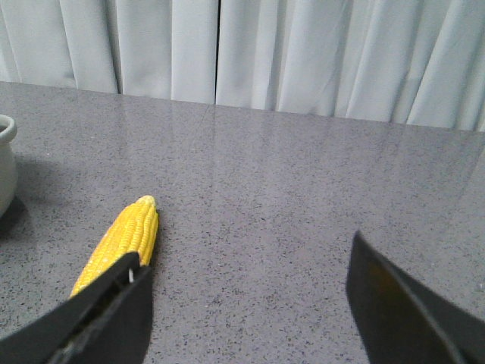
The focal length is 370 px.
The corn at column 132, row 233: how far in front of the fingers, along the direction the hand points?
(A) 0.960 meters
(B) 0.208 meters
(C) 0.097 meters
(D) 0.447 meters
(B)
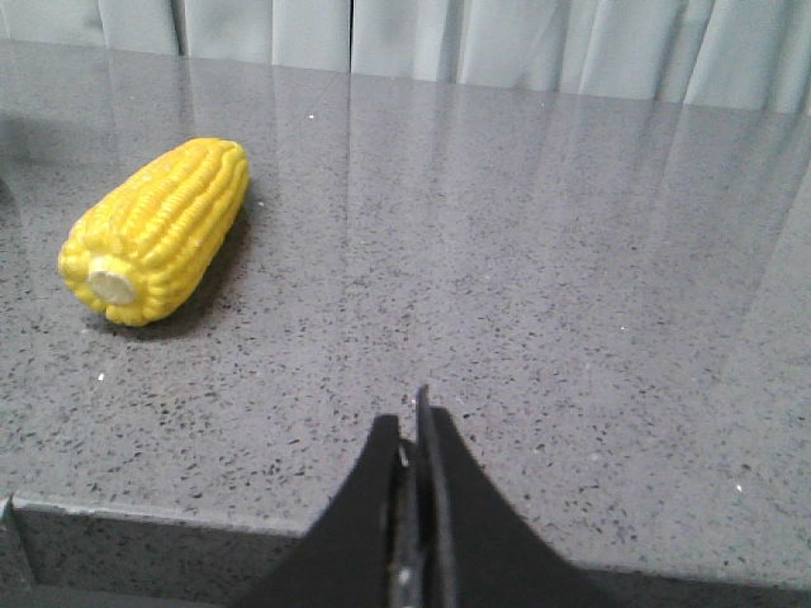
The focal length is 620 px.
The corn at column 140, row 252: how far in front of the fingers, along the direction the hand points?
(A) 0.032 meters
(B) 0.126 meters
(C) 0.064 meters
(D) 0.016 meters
(B)
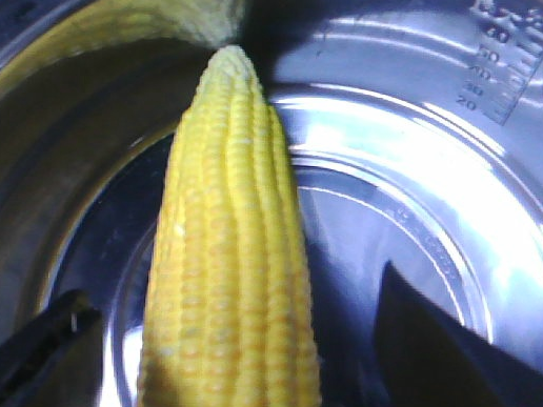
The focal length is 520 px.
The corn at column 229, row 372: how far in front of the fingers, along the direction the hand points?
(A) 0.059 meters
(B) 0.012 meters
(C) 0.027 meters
(C)
